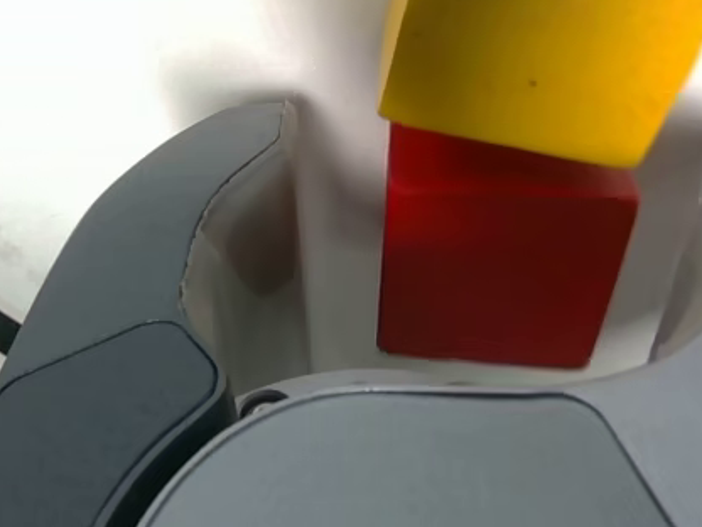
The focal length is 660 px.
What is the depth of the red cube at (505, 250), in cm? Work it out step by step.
Real size ≈ 3.9 cm
Opposite edges: (383, 238), (621, 262)
Apparent size = √((621 − 383)² + (262 − 238)²) = 239 px
Distance from the camera = focal length × real size ÷ apparent size = 660 × 3.9 ÷ 239 = 10.8 cm
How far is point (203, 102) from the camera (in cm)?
15.0
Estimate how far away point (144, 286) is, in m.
0.080
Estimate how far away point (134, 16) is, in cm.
14.1
